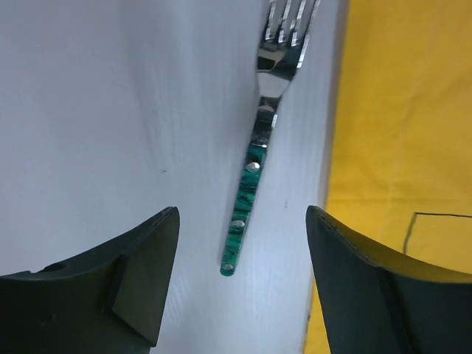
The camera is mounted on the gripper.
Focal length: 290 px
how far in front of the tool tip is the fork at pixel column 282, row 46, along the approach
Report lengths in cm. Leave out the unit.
6.7
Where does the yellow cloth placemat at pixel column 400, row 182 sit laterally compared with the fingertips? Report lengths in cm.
right 10.3
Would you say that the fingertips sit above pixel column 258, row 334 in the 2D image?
yes
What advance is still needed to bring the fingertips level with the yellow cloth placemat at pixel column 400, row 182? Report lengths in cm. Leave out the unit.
3.6
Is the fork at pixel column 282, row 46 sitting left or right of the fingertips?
right
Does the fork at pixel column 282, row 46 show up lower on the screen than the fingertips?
no
